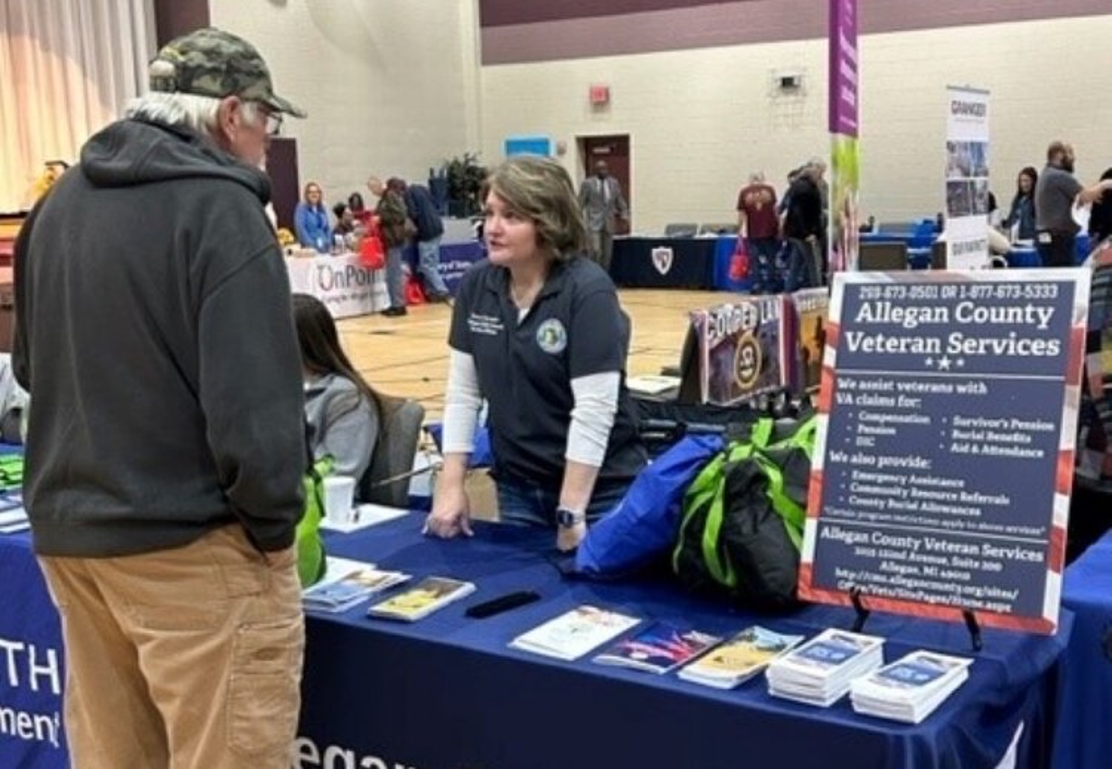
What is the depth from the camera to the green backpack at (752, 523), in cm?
196.7
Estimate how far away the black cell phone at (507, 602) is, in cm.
204.7
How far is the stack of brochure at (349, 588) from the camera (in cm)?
216.8
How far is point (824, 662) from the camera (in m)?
1.662
